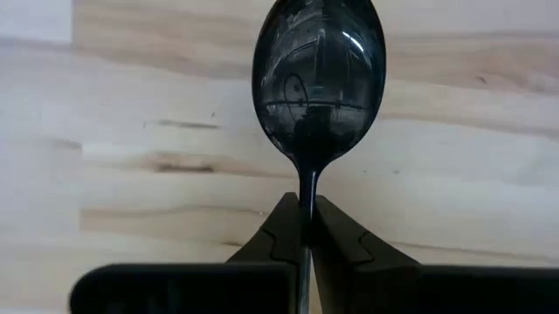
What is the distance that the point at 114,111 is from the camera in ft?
0.432

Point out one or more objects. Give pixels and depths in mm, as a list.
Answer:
- dark spoon (319, 78): 86 mm

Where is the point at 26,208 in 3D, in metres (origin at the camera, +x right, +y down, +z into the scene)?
(-0.124, 0.024, 0.137)

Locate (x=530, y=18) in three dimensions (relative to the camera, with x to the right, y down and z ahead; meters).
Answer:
(0.112, -0.062, 0.126)

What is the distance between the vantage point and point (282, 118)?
0.091 m

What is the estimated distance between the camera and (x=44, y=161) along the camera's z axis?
0.135 meters

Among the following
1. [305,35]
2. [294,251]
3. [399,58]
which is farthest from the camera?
[399,58]

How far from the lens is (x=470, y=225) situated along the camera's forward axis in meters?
0.137

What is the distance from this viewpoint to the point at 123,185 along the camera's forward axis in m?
0.136

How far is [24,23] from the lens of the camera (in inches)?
5.00

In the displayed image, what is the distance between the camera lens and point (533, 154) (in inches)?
5.22

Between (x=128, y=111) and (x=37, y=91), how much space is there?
43mm

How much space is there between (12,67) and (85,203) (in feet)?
0.231

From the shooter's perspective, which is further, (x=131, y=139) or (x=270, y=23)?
(x=131, y=139)

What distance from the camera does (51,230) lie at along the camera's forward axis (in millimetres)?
139

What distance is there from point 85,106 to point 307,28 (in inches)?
4.37

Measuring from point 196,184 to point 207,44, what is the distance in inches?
2.57

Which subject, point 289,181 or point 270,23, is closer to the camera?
point 270,23
